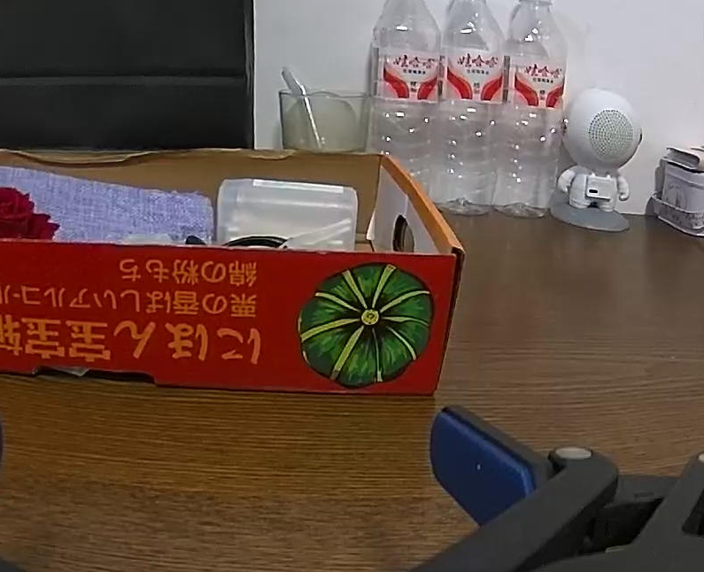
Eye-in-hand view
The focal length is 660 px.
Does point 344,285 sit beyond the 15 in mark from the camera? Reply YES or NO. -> NO
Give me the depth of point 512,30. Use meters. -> I'd estimate 0.583 m.
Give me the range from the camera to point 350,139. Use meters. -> I'd say 0.600 m.
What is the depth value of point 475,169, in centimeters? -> Looks like 61.3 cm.
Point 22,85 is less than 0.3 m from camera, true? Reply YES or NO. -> NO
